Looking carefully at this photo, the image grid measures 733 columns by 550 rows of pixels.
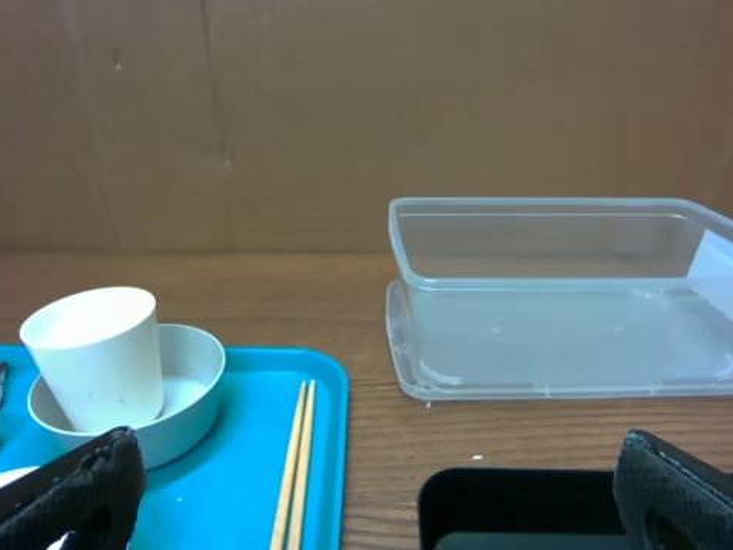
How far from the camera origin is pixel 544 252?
0.516 meters

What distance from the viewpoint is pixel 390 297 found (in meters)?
0.539

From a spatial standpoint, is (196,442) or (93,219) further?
(93,219)

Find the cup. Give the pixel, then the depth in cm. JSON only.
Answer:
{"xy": [93, 359], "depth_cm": 29.4}

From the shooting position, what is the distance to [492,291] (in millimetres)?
345

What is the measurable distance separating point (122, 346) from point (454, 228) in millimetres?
318

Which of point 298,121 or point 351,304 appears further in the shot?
point 298,121

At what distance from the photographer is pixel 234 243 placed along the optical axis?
2.090 feet

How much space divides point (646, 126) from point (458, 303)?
1.300 ft

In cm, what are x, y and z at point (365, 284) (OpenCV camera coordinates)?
(0.0, 1.1, 56.7)

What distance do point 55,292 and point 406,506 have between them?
453 mm

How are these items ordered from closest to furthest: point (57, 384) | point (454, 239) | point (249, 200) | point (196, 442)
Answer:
1. point (57, 384)
2. point (196, 442)
3. point (454, 239)
4. point (249, 200)

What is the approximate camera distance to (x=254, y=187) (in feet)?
1.978

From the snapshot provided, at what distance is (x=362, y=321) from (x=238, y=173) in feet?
0.806

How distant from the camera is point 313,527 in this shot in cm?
28.2

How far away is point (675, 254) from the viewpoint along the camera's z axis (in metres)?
0.508

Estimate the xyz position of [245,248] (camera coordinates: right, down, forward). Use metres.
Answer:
(-0.155, -0.034, 0.640)

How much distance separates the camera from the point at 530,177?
0.600m
